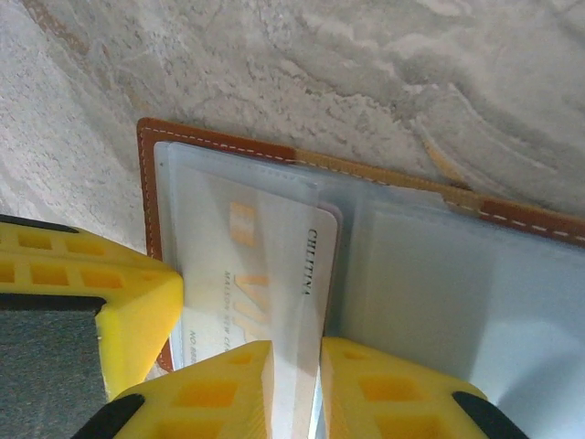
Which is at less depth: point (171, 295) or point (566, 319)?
Point (566, 319).
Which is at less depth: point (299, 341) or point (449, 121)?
Point (449, 121).
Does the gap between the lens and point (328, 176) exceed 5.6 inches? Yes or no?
No.
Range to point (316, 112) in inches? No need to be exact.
3 inches.
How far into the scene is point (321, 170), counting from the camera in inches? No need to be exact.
3 inches.
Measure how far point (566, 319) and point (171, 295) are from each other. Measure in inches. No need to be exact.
4 inches.
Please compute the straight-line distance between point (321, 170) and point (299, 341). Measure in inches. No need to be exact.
2 inches.
